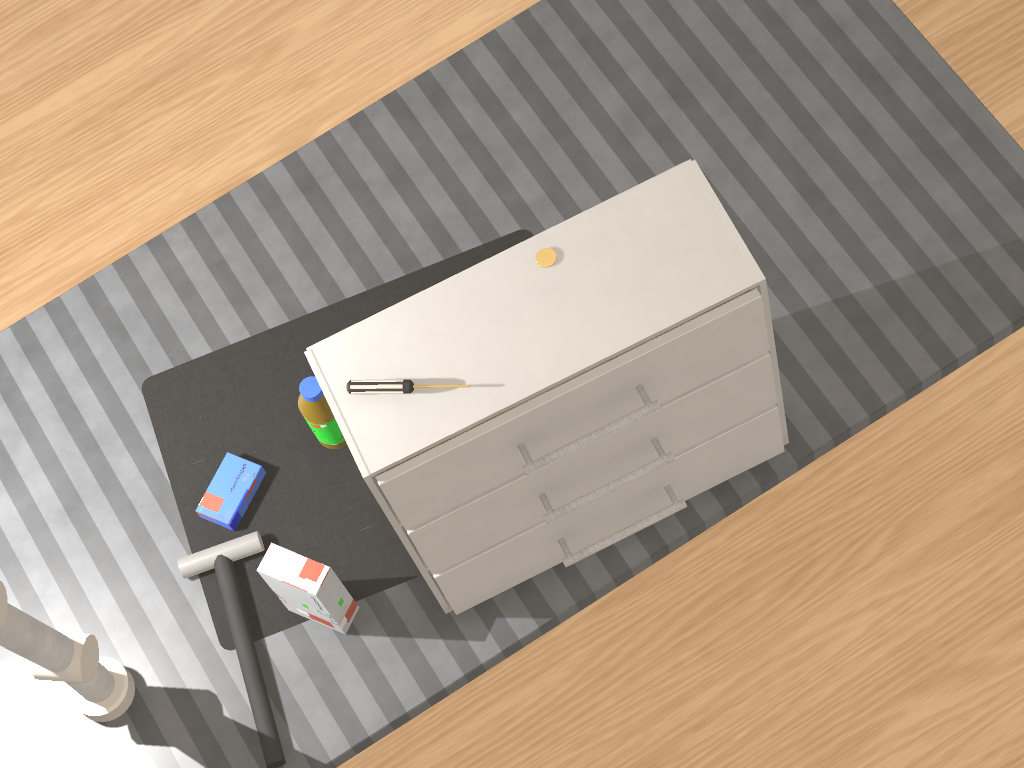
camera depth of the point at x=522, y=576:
9 feet
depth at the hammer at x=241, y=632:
9 feet
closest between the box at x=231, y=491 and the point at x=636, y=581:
The box at x=231, y=491
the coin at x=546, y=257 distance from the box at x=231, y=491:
2 feet
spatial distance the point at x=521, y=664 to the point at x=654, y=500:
3 feet
